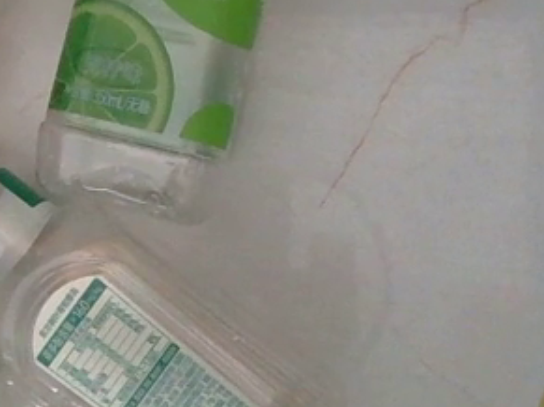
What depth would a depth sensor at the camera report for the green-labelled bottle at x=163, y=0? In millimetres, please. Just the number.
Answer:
207
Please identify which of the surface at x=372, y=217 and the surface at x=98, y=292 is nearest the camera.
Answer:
surface at x=98, y=292
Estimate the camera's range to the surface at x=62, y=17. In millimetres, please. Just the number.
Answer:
260
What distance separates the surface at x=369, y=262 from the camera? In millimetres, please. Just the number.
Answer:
266
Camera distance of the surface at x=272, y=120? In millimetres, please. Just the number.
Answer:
264
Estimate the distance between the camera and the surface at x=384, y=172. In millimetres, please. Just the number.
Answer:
266
